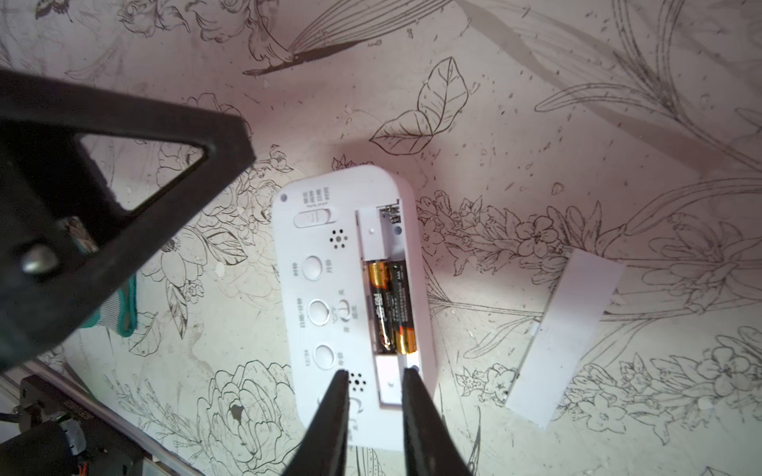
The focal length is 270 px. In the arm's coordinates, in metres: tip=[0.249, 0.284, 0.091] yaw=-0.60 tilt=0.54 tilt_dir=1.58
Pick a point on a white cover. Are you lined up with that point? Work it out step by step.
White cover: at (565, 338)
Going straight down, the gripper lands at: (402, 339)
Error right in the image: about 0.081 m
Error up in the image: about -0.004 m
Image right, in the arm's axes = (cos(yaw), sin(yaw)) = (cos(-0.60), sin(-0.60)) = (0.825, -0.565)
Image up, in the arm's axes = (-sin(yaw), cos(yaw)) = (0.565, 0.825)
Move = error right * image right + error up * image up = 0.081 * (0.825, -0.565) + (-0.004) * (0.565, 0.825) = (0.065, -0.049) m
New position = tip + move = (0.249, 0.284) + (0.065, -0.049) = (0.314, 0.235) m
Distance to move = sqrt(0.065^2 + (-0.049)^2) = 0.081 m
Lined up (within 0.02 m)? 0.081 >= 0.02, so no
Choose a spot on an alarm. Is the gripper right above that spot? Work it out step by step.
Alarm: at (355, 296)
Going straight down, the gripper lands at: (402, 339)
Error right in the image: about -0.025 m
Error up in the image: about 0.019 m
Image right, in the arm's axes = (cos(yaw), sin(yaw)) = (cos(-0.60), sin(-0.60)) = (0.825, -0.565)
Image up, in the arm's axes = (-sin(yaw), cos(yaw)) = (0.565, 0.825)
Move = error right * image right + error up * image up = -0.025 * (0.825, -0.565) + 0.019 * (0.565, 0.825) = (-0.010, 0.030) m
New position = tip + move = (0.249, 0.284) + (-0.010, 0.030) = (0.239, 0.314) m
Distance to move = sqrt((-0.010)^2 + 0.030^2) = 0.032 m
Lined up (within 0.02 m)? 0.032 >= 0.02, so no
